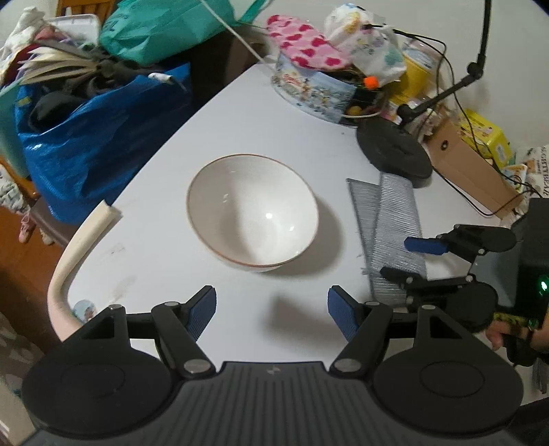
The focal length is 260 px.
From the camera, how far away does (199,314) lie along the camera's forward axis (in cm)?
10.9

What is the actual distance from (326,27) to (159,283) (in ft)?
1.523

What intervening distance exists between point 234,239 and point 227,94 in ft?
0.941

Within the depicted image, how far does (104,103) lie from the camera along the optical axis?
0.924ft

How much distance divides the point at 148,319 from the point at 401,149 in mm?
449

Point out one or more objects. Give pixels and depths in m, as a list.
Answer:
- pale worktop [240, 113]: 0.374 m
- white bowl [253, 211]: 0.262 m

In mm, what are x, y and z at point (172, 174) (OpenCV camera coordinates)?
(-117, -64, 281)

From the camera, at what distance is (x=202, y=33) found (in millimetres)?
397

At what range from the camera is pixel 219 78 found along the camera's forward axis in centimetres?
52.2

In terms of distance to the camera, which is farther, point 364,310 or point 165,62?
point 165,62

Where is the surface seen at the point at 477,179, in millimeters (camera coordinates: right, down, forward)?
(453, -108, 424)

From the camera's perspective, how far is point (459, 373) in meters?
0.047

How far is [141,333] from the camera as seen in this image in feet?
0.271

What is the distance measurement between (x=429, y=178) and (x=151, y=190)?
48.1cm

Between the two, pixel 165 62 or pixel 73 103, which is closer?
pixel 73 103

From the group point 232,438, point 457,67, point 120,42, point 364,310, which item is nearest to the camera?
point 232,438

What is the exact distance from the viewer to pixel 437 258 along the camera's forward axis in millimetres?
328

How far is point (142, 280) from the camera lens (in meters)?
0.212
